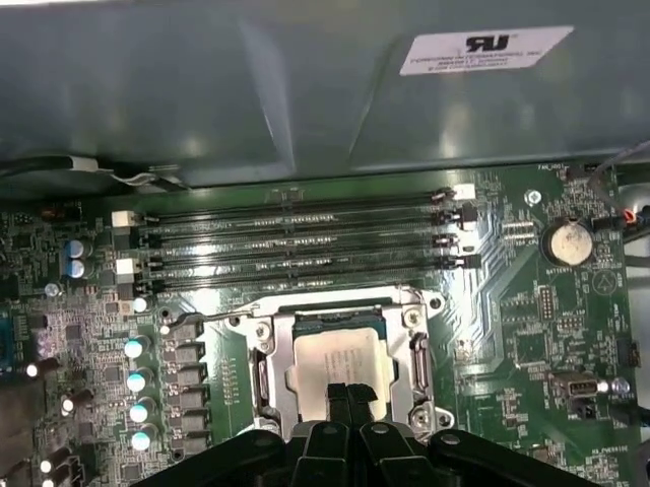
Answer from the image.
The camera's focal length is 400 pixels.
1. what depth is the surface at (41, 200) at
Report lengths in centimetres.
approximately 18.2 cm
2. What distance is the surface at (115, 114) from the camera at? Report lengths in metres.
approximately 0.107 m
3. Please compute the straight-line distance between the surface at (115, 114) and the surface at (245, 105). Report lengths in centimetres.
approximately 3.5 cm
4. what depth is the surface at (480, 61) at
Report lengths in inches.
approximately 3.4 in
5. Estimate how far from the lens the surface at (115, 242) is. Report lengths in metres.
approximately 0.169 m
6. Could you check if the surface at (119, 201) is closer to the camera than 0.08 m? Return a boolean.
false
